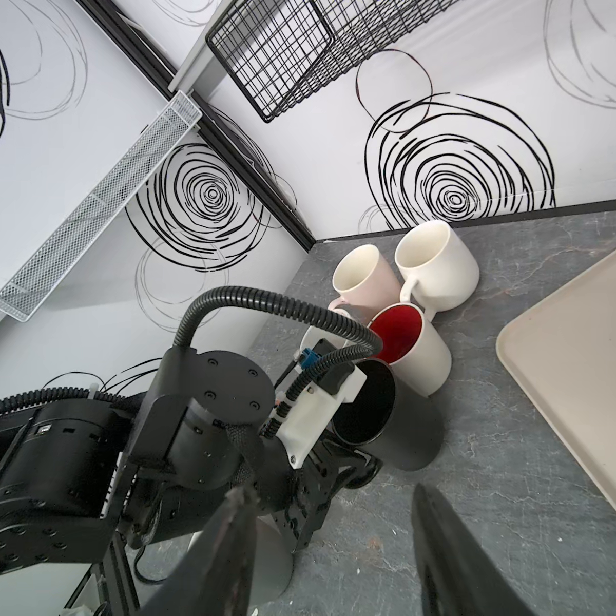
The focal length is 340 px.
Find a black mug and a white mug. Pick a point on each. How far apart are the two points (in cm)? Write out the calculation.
Black mug: at (390, 422), depth ≈ 32.3 cm
White mug: at (435, 260), depth ≈ 42.2 cm
Offset across the image ≈ 17.1 cm
Depth offset = 42.2 - 32.3 = 9.9 cm
Straight-line distance = √(offset across the image² + depth offset²) = √(17.1² + 9.9²) = 19.8 cm
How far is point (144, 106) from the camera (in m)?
0.682
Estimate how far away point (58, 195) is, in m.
0.604
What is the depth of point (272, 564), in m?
0.383
